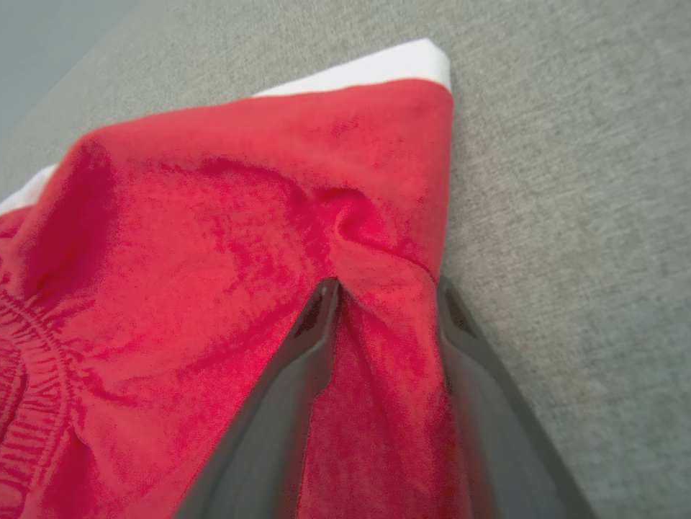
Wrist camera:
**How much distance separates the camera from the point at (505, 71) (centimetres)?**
10

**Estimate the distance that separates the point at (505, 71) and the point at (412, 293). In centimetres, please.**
7

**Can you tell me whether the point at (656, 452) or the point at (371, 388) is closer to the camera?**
point at (656, 452)

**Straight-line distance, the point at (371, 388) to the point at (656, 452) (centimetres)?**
7

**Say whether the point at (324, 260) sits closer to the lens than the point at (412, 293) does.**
No.

